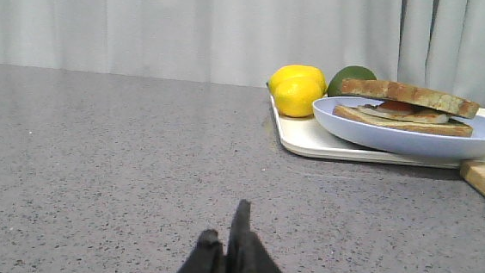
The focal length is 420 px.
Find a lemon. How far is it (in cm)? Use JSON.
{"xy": [296, 93], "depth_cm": 56.8}
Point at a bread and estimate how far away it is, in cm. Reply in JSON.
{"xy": [457, 128], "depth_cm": 48.7}
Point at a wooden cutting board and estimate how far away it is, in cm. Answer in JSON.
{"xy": [483, 176], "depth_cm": 40.3}
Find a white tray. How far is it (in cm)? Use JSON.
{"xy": [303, 136], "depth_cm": 52.5}
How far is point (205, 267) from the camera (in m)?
0.10
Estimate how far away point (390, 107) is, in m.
0.51
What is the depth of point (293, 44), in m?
0.76
